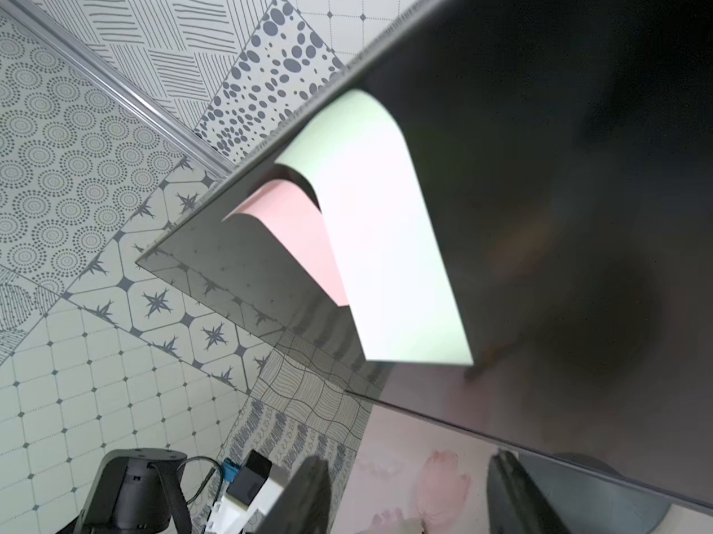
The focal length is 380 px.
Prompt: The pink sticky note, left or right of the fingertips, and how much in inches? No need to be exact. Answer in JSON. Count right as positive.
Response: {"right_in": -2}

Prompt: Range to the pink sticky note in inches? No need to be exact. Answer in JSON.
Response: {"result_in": 6}

Prompt: up or down in the cam view to aim at the pink sticky note
Answer in JSON.
Response: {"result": "up"}

